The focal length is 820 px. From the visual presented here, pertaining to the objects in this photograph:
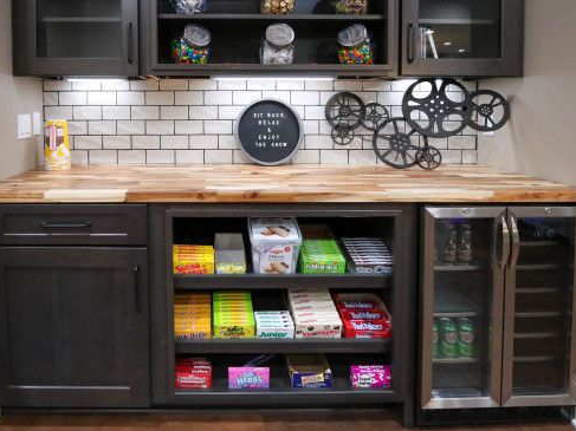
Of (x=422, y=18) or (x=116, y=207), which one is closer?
(x=116, y=207)

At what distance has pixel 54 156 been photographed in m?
3.66

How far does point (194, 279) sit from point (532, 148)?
4.91 feet

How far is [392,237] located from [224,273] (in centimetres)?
63

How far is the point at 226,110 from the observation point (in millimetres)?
3850

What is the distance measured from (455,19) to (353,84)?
1.98 feet

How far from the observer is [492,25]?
3472 mm

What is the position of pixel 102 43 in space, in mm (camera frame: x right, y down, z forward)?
(-779, -724, 3436)

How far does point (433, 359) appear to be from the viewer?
301 cm

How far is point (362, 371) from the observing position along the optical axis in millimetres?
3049

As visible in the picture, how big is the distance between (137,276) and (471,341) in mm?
1248

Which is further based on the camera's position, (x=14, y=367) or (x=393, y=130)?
(x=393, y=130)

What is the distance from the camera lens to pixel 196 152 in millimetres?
3868

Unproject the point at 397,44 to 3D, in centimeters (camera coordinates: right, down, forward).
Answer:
(46, -72, 343)

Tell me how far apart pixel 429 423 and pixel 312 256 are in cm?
76

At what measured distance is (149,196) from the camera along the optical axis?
2.88 meters

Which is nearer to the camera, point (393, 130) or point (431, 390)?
point (431, 390)

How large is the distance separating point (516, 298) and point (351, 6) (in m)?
1.43

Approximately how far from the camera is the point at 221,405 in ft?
10.3

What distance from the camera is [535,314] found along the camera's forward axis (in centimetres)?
299

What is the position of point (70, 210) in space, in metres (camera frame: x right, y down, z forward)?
(-0.77, -0.02, 2.90)
